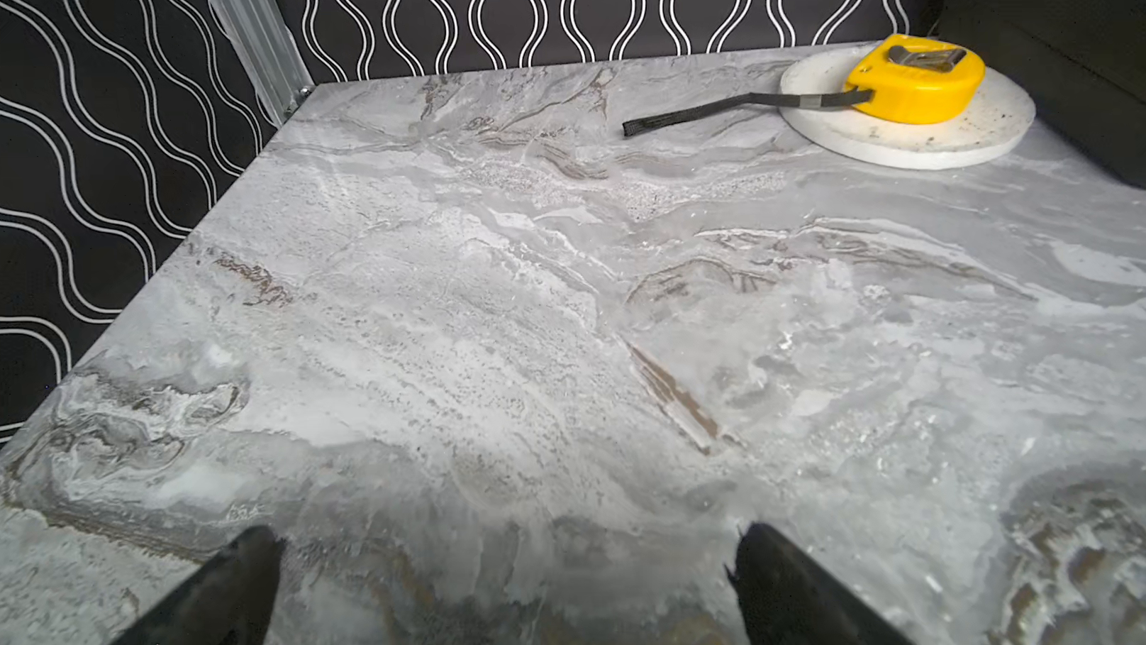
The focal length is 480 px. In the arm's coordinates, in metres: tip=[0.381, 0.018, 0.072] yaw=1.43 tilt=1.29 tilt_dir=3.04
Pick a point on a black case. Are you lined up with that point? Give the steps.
Black case: at (1073, 1)
Where the gripper would land, going straight down: (537, 640)
Gap right in the picture ~ 0.287 m
Gap up in the picture ~ 0.234 m
Picture right, in the arm's axes = (cos(yaw), sin(yaw)) = (cos(1.43), sin(1.43)) = (0.140, 0.990)
Picture up, in the arm's axes = (-sin(yaw), cos(yaw)) = (-0.990, 0.140)
Move = gap right * picture right + gap up * picture up = 0.287 * (0.140, 0.990) + 0.234 * (-0.990, 0.140) = (-0.191, 0.317) m
Target = tip + move = (0.381, 0.018) + (-0.191, 0.317) = (0.190, 0.335) m
Length of the move = sqrt((-0.191)**2 + 0.317**2) = 0.370 m
Lined up (within 0.02 m)? 0.370 >= 0.02, so no
